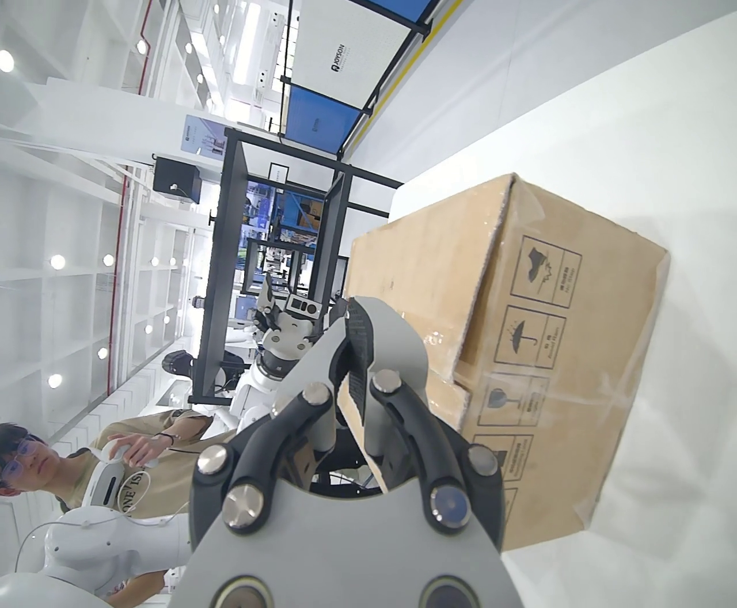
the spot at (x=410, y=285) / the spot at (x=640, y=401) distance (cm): 20.1
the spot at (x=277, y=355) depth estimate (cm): 41.2
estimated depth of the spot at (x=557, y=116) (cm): 30.9
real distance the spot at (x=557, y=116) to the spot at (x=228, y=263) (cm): 86.9
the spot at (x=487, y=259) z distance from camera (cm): 14.9
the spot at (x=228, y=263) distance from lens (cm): 87.9
